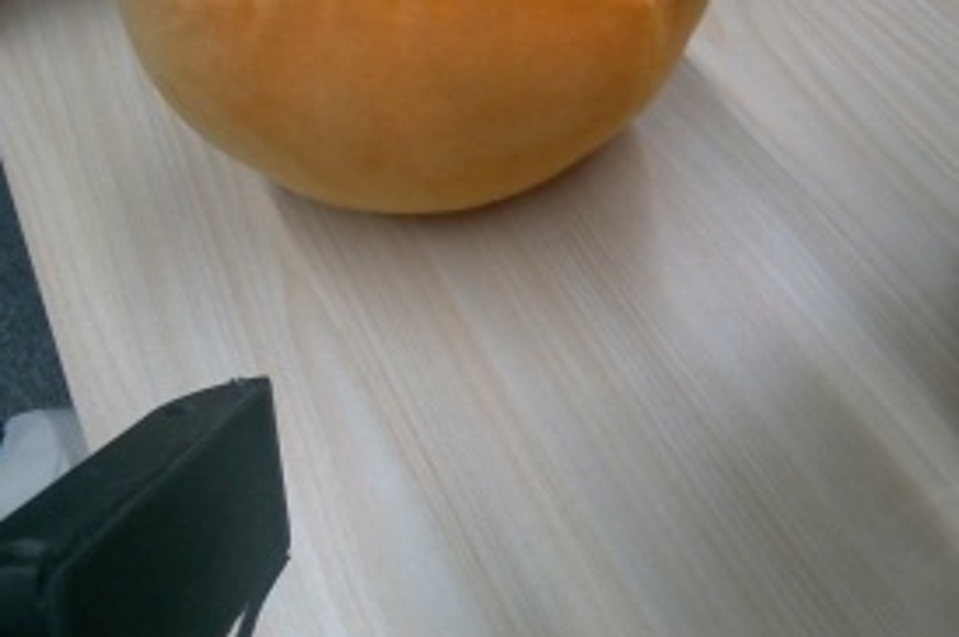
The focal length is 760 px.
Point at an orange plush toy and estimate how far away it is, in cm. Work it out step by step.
Location: (407, 64)
Edges: (148, 71), (666, 71)
Apparent size = 666 - 148 = 518 px
True size ≈ 12.5 cm
Distance = focal length * true size / apparent size = 760 * 12.5 / 518 = 18.3 cm
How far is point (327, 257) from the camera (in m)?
0.234
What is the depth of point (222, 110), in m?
0.176
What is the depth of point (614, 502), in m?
0.199
